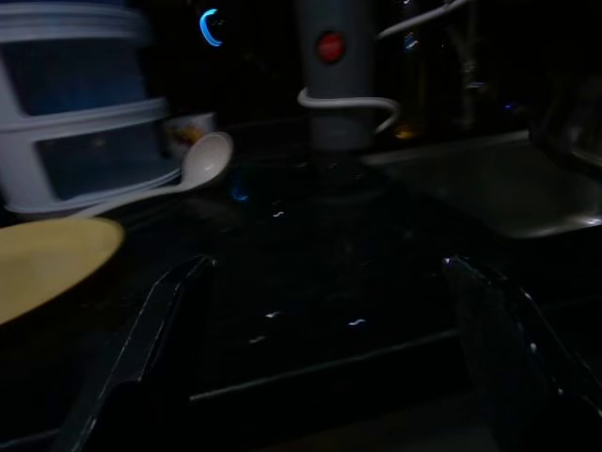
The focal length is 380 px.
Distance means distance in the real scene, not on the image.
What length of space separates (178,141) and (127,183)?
0.413ft

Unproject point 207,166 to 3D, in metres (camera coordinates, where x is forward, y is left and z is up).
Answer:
(0.496, 0.124, 0.073)

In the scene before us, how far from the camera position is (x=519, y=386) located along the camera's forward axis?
7.1 centimetres

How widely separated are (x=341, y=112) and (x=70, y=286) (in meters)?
0.46

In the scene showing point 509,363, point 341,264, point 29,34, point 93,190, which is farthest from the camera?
point 93,190

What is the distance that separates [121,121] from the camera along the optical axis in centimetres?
46.6

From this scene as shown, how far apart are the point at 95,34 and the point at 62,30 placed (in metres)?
0.03

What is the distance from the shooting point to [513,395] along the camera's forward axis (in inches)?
2.88

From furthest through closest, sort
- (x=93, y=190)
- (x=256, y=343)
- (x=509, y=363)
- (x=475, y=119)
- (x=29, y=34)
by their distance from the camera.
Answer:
1. (x=475, y=119)
2. (x=93, y=190)
3. (x=29, y=34)
4. (x=256, y=343)
5. (x=509, y=363)

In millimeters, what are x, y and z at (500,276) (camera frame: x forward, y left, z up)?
(86, -44, -12)

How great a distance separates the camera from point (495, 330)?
0.08 meters

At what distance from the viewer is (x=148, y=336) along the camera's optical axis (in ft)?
0.23

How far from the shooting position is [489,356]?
82 millimetres

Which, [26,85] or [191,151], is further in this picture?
[191,151]

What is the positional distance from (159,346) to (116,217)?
1.289 ft

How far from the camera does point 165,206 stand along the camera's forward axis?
1.430 ft

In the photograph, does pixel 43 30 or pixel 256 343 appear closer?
pixel 256 343

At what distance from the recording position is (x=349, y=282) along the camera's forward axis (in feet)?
0.78

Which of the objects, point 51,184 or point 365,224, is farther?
point 51,184

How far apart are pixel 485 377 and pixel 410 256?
184 millimetres

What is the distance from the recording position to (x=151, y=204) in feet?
1.47

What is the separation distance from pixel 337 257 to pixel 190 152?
33.6cm

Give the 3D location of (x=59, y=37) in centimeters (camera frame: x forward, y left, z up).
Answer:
(41.7, 26.5, 20.1)
